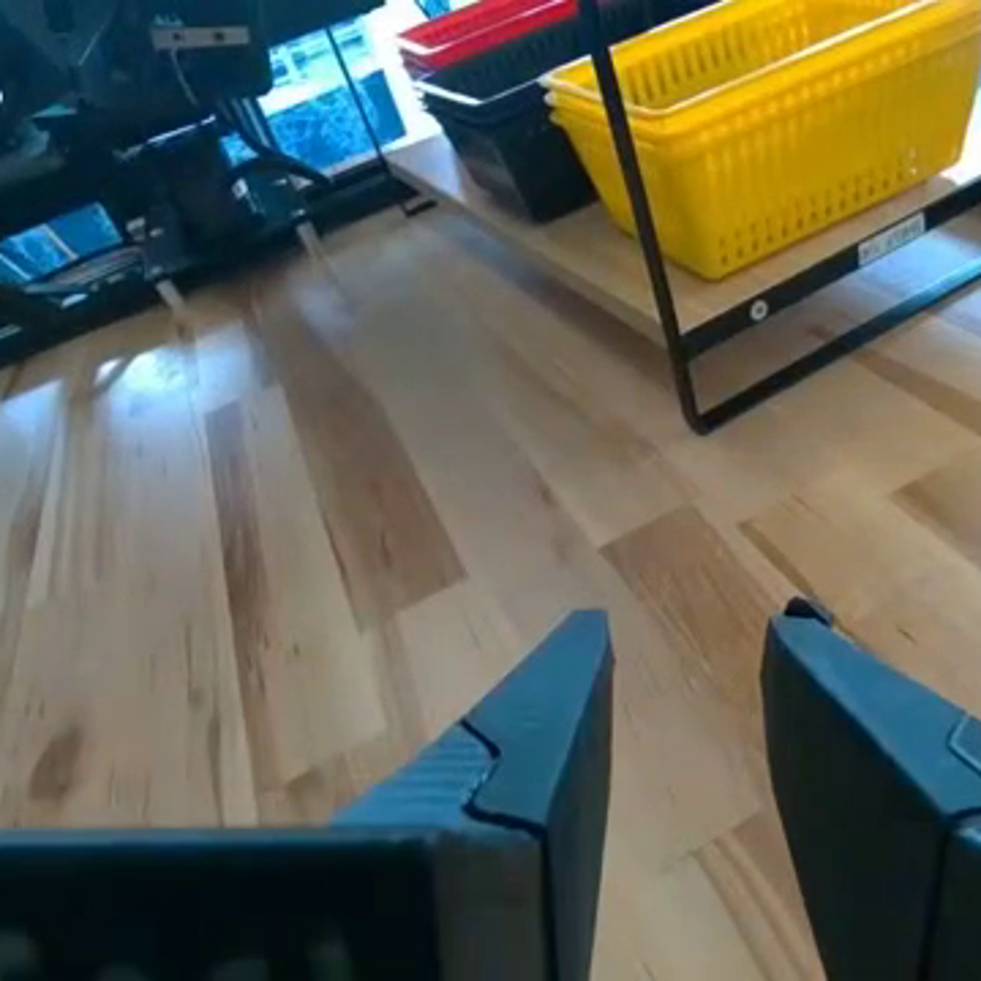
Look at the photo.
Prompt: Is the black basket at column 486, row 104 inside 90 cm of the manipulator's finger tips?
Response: Yes

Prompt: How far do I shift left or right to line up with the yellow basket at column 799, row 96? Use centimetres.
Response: Probably 5.6 cm right.

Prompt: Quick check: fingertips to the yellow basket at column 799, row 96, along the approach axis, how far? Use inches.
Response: 9.7 in in the pointing direction.

